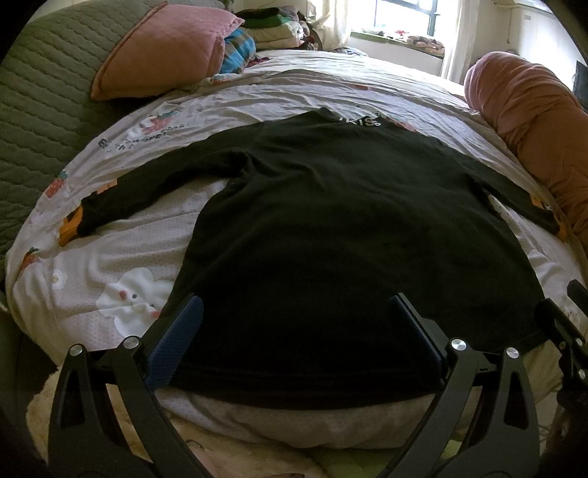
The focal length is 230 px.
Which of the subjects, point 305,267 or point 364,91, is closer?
point 305,267

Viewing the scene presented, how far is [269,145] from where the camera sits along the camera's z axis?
33.2cm

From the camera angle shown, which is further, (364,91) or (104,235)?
(364,91)

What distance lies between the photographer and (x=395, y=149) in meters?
0.347

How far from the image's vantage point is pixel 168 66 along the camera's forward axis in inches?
18.39

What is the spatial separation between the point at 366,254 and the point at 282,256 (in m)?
0.077

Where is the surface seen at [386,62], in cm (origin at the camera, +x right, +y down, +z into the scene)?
(68.3, -125.4, 119.9)

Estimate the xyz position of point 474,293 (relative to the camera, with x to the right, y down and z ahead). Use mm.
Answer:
(184, 60, 170)

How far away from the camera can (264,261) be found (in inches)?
7.47

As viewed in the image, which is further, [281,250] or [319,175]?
[319,175]

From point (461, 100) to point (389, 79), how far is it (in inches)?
16.52

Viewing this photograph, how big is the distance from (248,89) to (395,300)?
654mm

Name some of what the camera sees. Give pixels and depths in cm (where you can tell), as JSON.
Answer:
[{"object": "black long-sleeved shirt", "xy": [330, 228], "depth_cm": 22.0}, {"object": "pink pillow", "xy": [165, 48]}, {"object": "bed", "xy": [121, 272], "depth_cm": 17.9}]

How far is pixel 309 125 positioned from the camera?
38.1 centimetres

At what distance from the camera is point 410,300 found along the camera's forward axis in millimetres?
172

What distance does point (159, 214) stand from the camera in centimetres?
23.8

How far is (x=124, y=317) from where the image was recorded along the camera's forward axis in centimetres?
14.8

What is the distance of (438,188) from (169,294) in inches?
14.38
